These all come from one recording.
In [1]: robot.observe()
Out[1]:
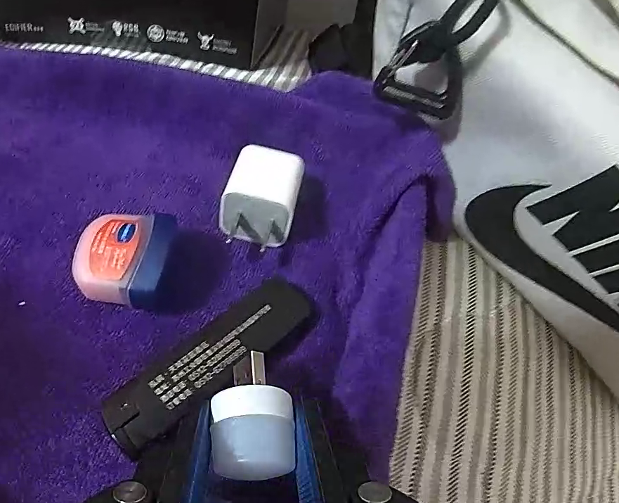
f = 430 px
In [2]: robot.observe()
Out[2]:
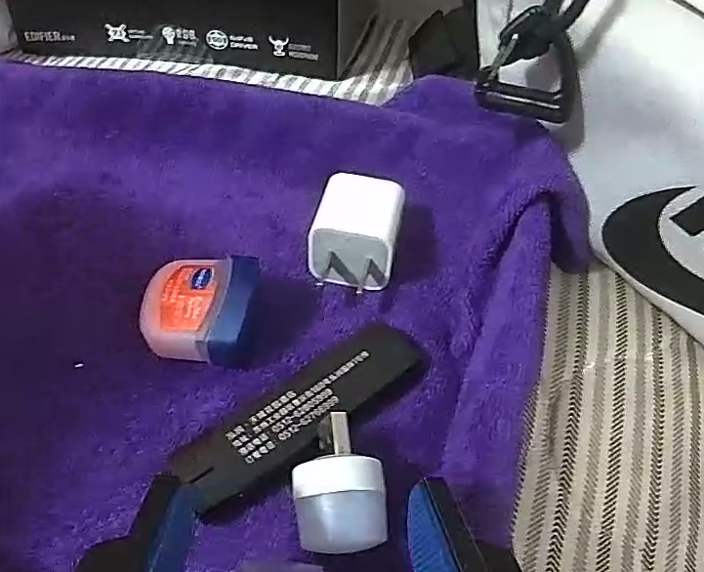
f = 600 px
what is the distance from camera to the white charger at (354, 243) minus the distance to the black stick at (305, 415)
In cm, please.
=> Approx. 2.8 centimeters
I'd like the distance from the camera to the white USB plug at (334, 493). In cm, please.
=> Approx. 13.9 centimeters
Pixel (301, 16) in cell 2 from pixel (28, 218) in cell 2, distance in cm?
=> Approx. 16.0 centimeters
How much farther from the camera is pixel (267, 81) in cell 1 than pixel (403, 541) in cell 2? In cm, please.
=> 10.9 centimeters
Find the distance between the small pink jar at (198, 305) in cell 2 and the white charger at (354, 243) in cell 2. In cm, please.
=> Approx. 5.3 centimeters
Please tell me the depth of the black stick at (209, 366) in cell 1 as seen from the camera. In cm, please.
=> Approx. 12.8 centimeters
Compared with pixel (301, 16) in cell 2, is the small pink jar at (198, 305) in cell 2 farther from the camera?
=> No
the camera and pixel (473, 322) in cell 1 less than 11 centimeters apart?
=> No
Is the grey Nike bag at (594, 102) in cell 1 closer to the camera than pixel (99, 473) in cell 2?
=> Yes
